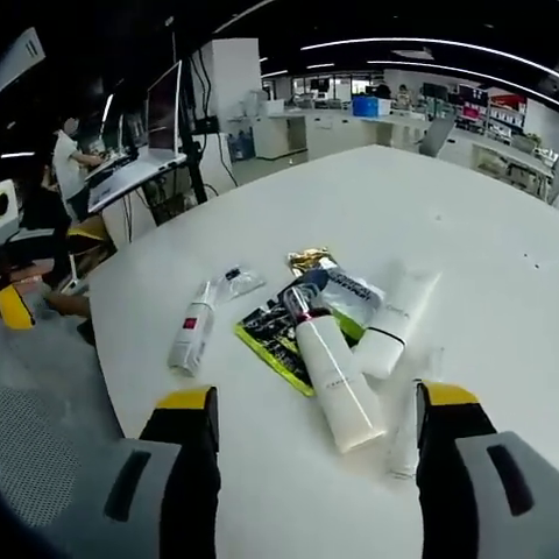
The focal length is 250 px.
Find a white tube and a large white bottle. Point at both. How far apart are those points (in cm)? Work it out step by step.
White tube: pixel (380, 348), depth ≈ 20.7 cm
Large white bottle: pixel (351, 407), depth ≈ 15.9 cm
Offset in the image plane ≈ 4.4 cm
Depth offset = 20.7 − 15.9 = 4.8 cm
Distance = √(offset in the image plane² + depth offset²) = √(4.4² + 4.8²) = 6.5 cm
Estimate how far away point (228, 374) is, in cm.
22.1
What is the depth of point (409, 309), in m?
0.244
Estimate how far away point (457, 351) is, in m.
0.225
